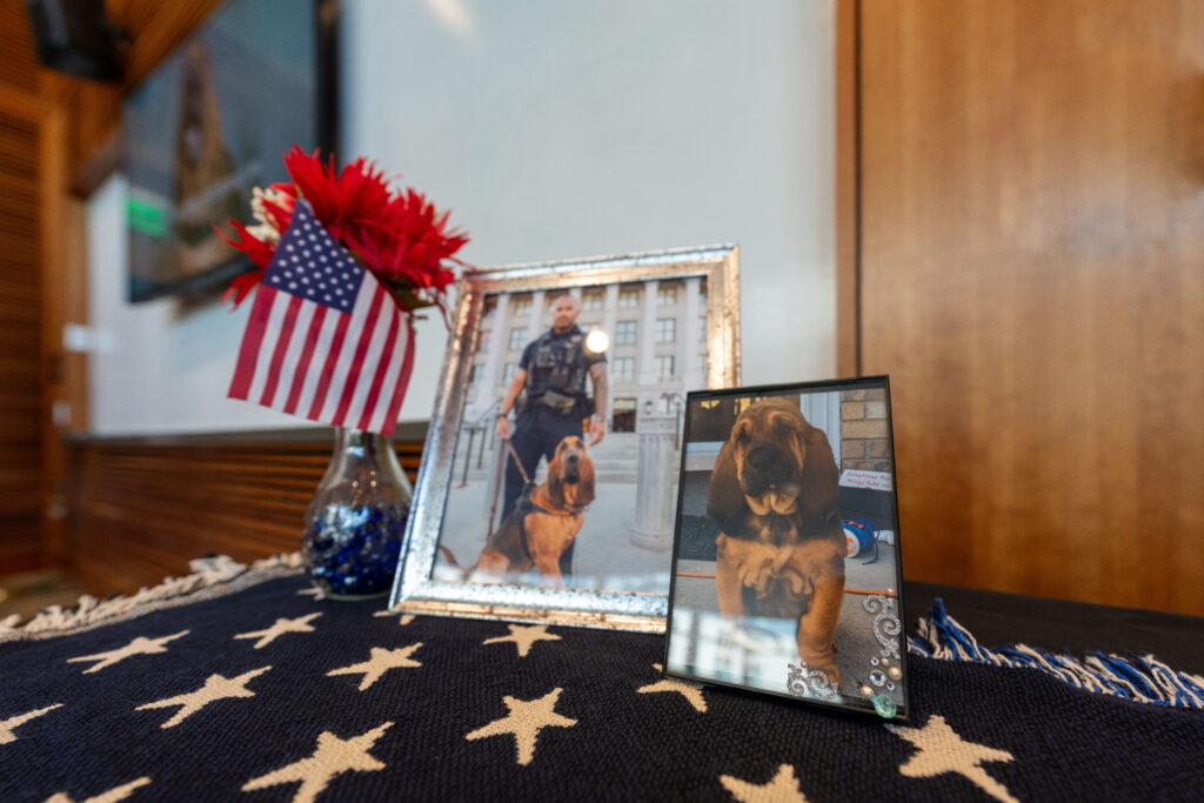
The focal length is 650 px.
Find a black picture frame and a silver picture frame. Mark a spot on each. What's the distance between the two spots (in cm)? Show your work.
Black picture frame: at (786, 542), depth ≈ 36.6 cm
Silver picture frame: at (466, 443), depth ≈ 53.0 cm
Offset in the image plane ≈ 21.9 cm
Depth offset = 53.0 - 36.6 = 16.4 cm
Straight-line distance = √(offset in the image plane² + depth offset²) = √(21.9² + 16.4²) = 27.4 cm
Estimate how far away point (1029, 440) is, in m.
0.51
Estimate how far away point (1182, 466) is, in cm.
46.3
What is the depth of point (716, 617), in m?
0.37
